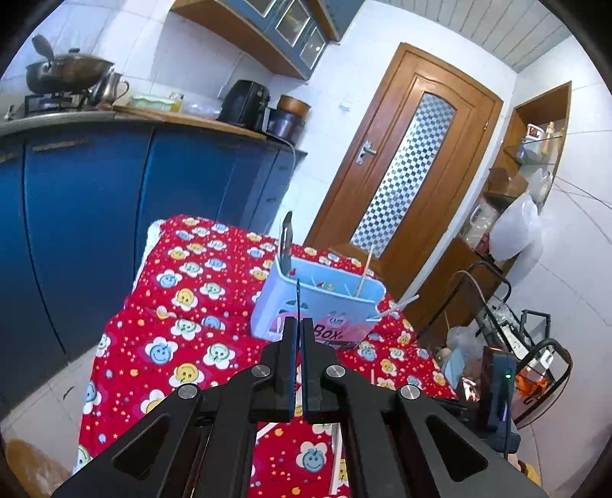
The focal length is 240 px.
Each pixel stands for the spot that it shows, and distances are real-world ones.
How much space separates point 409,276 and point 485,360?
155.1cm

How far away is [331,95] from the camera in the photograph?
1.369 m

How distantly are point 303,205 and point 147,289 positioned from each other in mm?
1521

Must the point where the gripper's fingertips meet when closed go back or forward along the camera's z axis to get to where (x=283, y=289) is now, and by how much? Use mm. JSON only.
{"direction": "forward", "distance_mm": 153}

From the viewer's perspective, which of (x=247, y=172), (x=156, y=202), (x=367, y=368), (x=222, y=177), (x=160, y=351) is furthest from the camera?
(x=247, y=172)

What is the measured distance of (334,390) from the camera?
0.243 feet

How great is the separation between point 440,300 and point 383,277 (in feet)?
1.829

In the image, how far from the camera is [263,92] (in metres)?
1.040

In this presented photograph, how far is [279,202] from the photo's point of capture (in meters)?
1.705

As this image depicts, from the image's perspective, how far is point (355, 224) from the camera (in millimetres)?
1651

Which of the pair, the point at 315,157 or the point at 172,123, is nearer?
the point at 172,123

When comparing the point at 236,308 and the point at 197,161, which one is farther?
the point at 197,161

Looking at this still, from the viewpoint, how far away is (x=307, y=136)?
60.32 inches

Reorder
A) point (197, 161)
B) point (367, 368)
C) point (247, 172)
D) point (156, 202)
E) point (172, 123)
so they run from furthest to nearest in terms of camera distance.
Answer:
point (247, 172)
point (197, 161)
point (156, 202)
point (172, 123)
point (367, 368)

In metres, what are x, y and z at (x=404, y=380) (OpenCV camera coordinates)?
(0.181, 0.205, 0.348)

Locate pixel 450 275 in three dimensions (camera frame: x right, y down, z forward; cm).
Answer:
(87.6, 7.6, 118.3)

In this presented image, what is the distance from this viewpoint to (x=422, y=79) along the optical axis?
1.115 meters

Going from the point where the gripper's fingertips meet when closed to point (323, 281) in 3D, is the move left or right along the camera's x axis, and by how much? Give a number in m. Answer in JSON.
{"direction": "right", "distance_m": 0.034}

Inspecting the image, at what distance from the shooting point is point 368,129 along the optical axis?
1.384 meters

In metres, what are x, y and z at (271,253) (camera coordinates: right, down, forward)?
(-0.069, -0.022, 0.543)

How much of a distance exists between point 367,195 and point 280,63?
1.103 metres

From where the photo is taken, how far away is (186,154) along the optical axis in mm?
654

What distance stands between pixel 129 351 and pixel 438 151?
1777 mm

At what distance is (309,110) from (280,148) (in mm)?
428

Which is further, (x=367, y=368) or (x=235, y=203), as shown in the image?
(x=235, y=203)

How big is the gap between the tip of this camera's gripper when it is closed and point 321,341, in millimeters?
233

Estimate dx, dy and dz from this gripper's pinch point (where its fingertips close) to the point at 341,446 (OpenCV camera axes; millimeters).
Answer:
(47, 178, 80)
